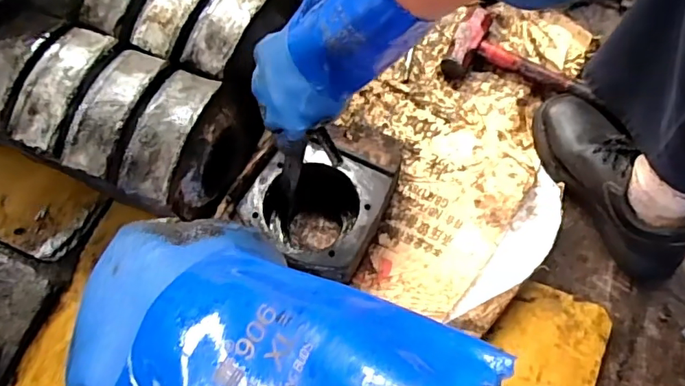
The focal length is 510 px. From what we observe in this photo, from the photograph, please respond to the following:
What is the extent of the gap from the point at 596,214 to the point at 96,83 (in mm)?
636

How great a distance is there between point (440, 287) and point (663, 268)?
27.5 cm

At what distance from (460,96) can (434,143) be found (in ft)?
0.300

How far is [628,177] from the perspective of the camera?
1.998 ft

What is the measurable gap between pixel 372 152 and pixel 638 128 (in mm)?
305

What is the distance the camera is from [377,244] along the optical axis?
68.1 centimetres

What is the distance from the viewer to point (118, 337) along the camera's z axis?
0.616 ft

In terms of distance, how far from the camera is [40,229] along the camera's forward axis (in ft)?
2.248

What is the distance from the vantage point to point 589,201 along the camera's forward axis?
0.678 metres

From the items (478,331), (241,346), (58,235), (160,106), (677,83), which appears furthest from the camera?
(58,235)

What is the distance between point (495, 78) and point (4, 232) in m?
0.722

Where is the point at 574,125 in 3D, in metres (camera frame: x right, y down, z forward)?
(0.314, -0.091, 0.690)

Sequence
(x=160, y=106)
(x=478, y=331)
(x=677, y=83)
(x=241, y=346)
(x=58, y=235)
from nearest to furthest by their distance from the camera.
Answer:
(x=241, y=346)
(x=677, y=83)
(x=160, y=106)
(x=478, y=331)
(x=58, y=235)

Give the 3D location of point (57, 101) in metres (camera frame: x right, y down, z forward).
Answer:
(-0.314, -0.100, 0.561)

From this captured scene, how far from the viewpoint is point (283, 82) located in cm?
44.2

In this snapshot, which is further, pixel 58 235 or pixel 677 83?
pixel 58 235

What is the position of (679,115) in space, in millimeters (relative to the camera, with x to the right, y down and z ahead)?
(320, -73, 485)

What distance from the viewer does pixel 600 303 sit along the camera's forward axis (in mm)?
643

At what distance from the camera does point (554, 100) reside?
0.711 metres

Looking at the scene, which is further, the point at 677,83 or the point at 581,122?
the point at 581,122

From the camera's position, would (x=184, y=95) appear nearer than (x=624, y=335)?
Yes

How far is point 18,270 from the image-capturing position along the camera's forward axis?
644 millimetres

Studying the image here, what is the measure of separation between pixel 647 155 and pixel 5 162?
2.735ft
